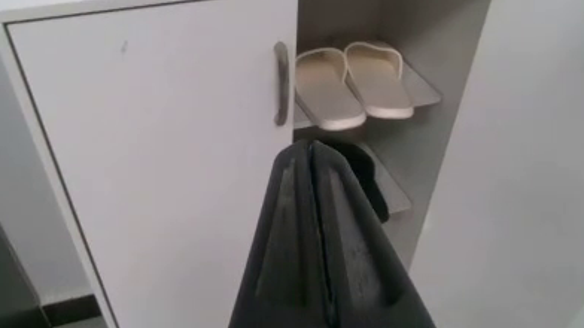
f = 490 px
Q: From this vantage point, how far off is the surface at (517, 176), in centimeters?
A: 64.0 centimeters
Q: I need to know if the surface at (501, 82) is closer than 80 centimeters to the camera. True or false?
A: True
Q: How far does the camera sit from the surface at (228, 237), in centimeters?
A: 60.2 centimeters
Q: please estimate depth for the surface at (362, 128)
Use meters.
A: 0.869 meters
